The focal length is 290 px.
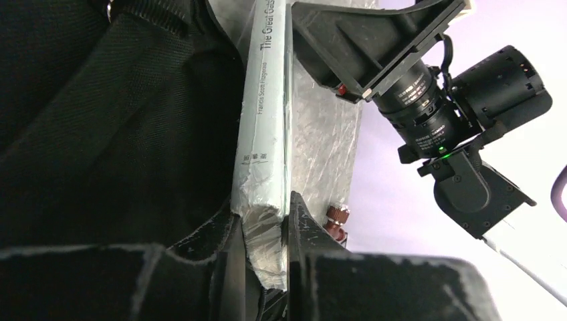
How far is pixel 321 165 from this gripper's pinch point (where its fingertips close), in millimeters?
333

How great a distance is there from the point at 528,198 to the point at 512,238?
0.039 meters

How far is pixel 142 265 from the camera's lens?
0.032 m

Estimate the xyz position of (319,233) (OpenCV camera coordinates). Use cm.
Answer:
(1.1, 2.2, 8.8)

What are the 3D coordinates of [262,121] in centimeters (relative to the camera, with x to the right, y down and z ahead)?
(-0.9, -1.8, 12.8)

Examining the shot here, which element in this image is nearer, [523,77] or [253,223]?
[253,223]

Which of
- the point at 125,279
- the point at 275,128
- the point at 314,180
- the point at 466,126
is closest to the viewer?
the point at 125,279

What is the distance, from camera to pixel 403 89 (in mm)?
254

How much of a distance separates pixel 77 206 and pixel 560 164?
2.174ft

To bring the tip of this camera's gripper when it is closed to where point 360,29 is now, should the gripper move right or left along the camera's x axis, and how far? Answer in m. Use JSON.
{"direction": "right", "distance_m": 0.065}

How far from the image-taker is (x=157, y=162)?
16.1 cm

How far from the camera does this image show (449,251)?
1.863 ft

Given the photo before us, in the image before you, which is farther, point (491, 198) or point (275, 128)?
point (491, 198)

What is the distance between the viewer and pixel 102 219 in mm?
139

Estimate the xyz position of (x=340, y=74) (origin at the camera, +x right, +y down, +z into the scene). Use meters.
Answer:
(0.044, -0.067, 0.221)

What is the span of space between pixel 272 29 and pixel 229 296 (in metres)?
0.148

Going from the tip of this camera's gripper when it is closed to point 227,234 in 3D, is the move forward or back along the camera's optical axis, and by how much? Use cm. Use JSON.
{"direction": "back", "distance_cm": 6.2}

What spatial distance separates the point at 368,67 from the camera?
0.737 feet

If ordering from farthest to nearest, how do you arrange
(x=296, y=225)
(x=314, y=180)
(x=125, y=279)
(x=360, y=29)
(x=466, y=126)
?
(x=314, y=180) > (x=466, y=126) > (x=360, y=29) > (x=296, y=225) > (x=125, y=279)

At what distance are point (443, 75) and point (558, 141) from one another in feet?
1.234

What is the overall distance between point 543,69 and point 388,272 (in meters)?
0.653

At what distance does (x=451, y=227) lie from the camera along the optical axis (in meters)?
0.565

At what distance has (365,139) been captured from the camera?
0.644m

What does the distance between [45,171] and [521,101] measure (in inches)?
13.12

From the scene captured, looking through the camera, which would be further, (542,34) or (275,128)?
(542,34)

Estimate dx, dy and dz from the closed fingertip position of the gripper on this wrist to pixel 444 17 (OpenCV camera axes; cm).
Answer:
(12.5, -12.3, 6.0)

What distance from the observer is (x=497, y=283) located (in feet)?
1.736
